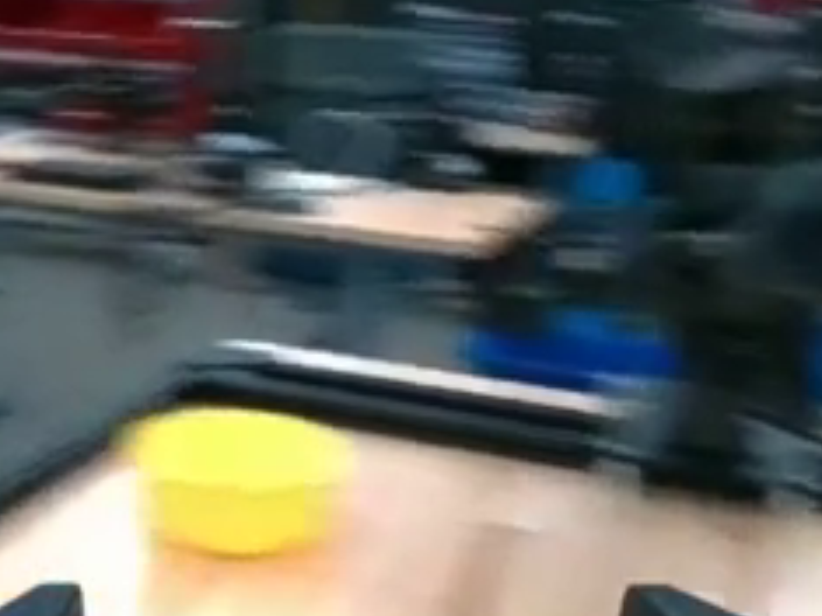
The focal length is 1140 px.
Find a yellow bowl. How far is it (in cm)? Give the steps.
Location: (236, 505)
Opposite edges: (141, 483), (341, 483)
Apparent size = 341 - 141 = 200 px
True size ≈ 10.8 cm
Depth = focal length × true size / apparent size = 1140 × 10.8 / 200 = 61.6 cm
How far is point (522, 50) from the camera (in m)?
3.849
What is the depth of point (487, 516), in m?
0.684
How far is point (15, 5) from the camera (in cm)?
406.1
